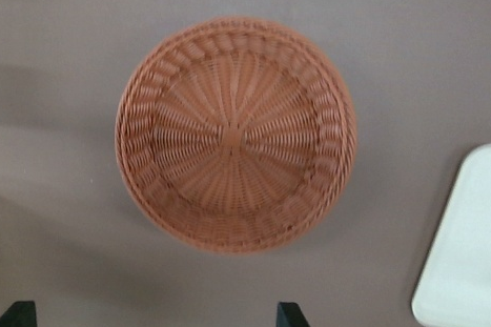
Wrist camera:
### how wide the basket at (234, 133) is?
About 0.288 metres across.

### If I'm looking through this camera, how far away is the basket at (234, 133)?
Roughly 0.540 metres.

